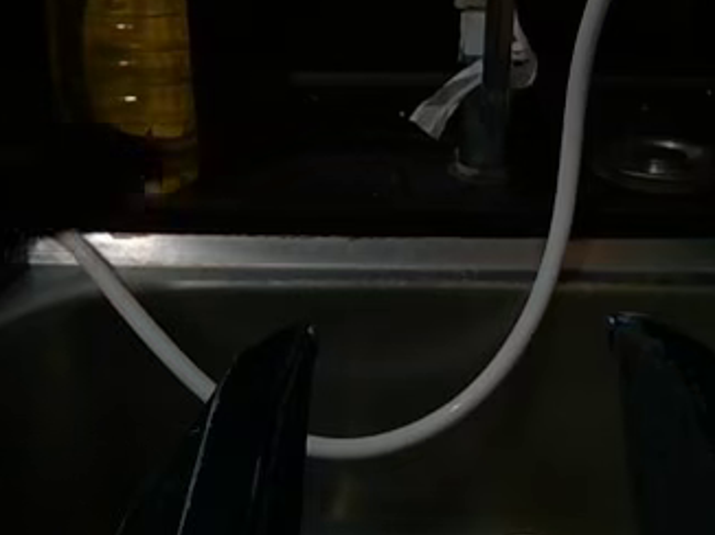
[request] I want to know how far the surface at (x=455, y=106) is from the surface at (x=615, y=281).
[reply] about 12.3 centimeters
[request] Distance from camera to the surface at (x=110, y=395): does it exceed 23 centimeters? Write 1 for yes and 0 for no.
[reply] 1
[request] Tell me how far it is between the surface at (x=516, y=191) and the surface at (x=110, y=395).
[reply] about 24.4 centimeters
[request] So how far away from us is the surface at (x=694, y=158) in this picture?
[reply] about 49.0 centimeters
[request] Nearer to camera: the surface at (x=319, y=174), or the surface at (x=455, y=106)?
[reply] the surface at (x=455, y=106)
